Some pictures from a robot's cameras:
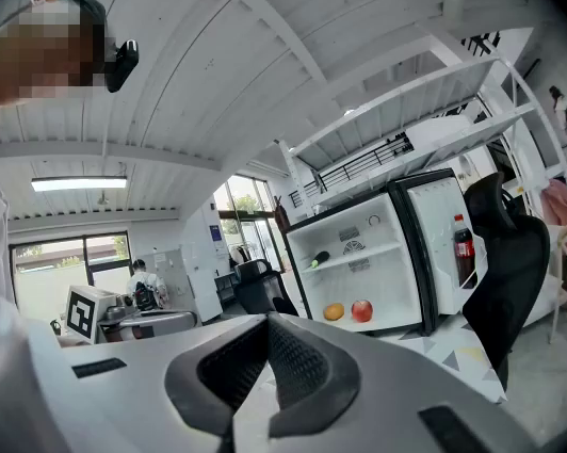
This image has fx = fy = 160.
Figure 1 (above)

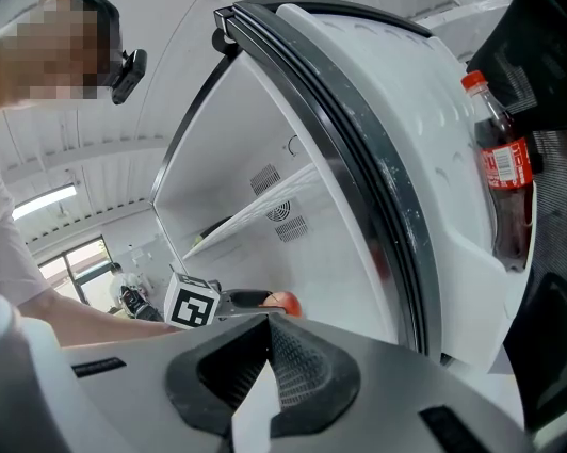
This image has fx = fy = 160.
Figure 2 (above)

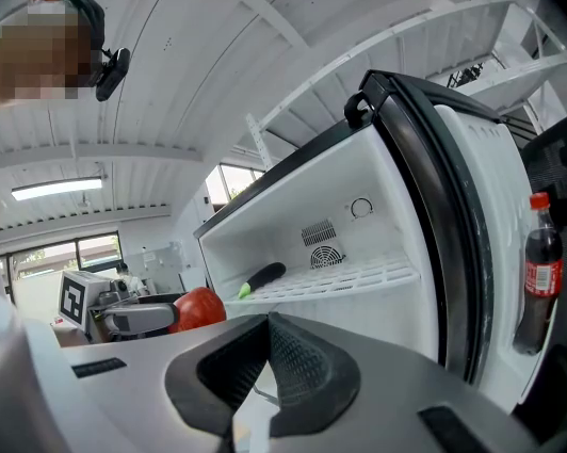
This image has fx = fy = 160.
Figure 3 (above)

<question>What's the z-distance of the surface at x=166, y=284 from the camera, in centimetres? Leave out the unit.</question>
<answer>235</answer>
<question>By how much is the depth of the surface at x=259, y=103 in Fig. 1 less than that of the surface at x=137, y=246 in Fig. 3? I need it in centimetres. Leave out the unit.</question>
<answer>72</answer>
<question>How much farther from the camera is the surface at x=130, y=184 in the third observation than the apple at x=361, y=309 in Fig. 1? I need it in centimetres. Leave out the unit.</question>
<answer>143</answer>
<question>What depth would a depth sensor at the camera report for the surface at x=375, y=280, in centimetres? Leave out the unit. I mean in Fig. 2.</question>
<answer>15</answer>
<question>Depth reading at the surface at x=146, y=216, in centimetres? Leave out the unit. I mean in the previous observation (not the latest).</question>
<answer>273</answer>
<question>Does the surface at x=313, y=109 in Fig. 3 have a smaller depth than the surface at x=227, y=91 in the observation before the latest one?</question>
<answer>no</answer>
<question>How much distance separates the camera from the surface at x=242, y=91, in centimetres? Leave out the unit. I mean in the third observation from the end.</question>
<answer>144</answer>
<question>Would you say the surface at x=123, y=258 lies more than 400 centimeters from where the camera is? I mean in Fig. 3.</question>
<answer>no</answer>
